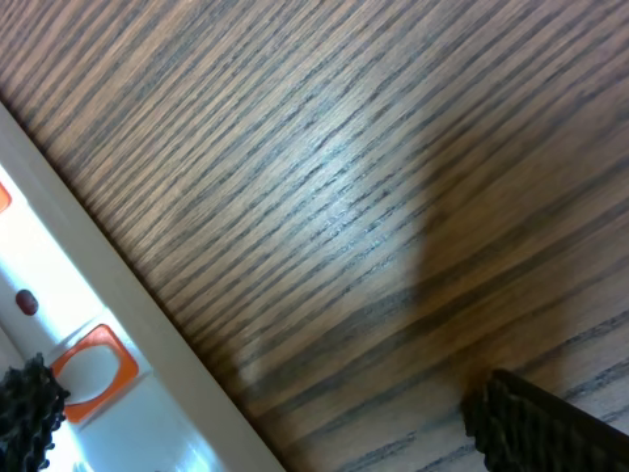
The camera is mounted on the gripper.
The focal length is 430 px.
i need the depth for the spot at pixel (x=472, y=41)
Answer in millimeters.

95 millimeters

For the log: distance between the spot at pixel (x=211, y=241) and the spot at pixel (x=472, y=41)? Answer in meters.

0.079 meters

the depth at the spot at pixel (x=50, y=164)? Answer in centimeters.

12.2 centimeters

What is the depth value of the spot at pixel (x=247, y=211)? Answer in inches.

4.4 inches

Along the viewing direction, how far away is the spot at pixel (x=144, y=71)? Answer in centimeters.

11.2 centimeters

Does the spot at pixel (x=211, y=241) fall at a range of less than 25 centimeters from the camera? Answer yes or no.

yes

